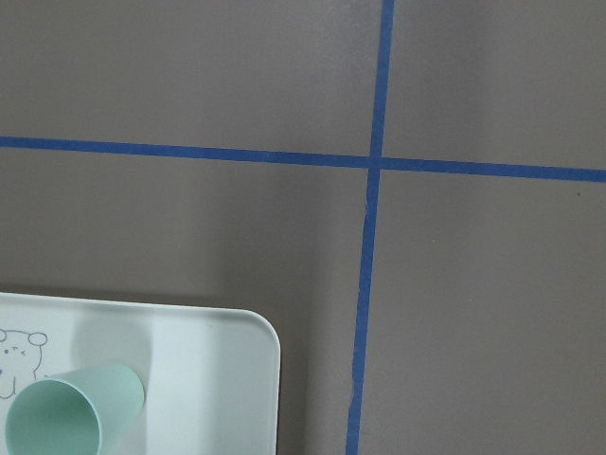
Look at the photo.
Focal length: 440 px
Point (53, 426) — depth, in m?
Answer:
Around 0.34 m
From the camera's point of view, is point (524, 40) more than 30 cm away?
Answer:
Yes
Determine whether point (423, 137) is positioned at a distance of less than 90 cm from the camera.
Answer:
Yes
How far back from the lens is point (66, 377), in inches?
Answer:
Around 12 in
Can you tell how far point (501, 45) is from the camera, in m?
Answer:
Around 0.37 m
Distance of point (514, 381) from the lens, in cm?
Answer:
Around 36 cm
